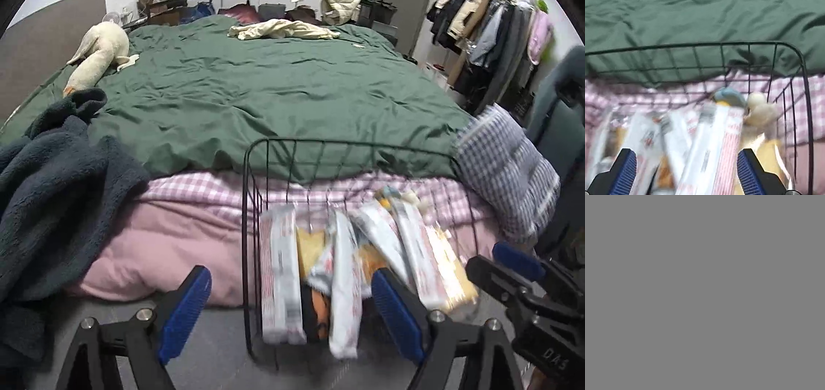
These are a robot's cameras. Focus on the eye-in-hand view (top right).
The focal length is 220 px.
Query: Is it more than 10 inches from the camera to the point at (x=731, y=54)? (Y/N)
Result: Y
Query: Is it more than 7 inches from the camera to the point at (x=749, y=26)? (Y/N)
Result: Y
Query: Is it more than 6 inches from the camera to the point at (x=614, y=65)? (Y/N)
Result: Y
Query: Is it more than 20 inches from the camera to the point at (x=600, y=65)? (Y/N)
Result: N
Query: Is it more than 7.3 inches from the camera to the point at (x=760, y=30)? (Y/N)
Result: Y
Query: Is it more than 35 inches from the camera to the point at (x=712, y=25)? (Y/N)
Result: N
